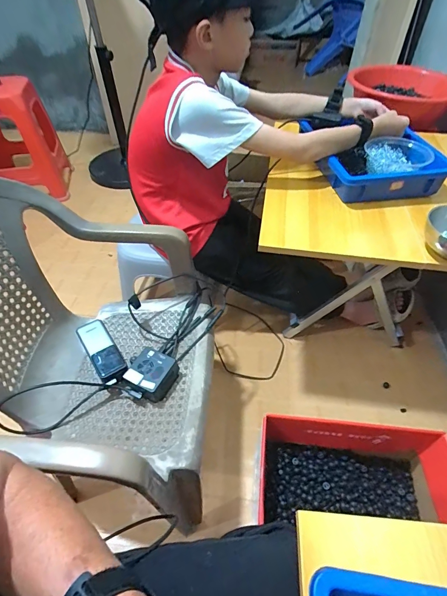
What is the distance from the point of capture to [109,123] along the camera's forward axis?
7.270ft

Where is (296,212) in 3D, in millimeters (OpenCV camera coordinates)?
(152, -177, 688)

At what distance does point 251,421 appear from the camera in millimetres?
905

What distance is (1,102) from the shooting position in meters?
1.374

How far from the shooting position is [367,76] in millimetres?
1103

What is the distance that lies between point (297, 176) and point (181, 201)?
287mm

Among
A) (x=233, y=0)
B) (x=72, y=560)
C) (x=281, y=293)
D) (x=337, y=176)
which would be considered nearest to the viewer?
(x=72, y=560)

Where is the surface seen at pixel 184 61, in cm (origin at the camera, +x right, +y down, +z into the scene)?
(-7.7, -46.3, 64.4)

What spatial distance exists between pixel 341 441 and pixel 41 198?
785mm

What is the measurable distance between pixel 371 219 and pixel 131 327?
557mm

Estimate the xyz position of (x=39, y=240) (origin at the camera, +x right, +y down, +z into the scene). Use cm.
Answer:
(-79.5, -24.9, 142.4)

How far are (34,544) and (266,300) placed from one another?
83.2 centimetres

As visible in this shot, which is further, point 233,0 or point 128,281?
point 128,281

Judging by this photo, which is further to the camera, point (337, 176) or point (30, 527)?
point (337, 176)

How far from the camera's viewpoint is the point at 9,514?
0.862 feet

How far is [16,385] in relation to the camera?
1.863 feet

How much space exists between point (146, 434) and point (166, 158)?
0.565 meters

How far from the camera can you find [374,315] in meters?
1.067

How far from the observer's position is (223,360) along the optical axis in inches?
40.48

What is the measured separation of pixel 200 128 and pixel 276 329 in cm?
67.3

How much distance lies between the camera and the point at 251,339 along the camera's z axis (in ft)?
3.602

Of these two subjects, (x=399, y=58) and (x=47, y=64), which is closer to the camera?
(x=399, y=58)

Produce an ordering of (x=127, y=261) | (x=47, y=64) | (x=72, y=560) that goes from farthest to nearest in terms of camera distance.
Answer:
(x=47, y=64)
(x=127, y=261)
(x=72, y=560)
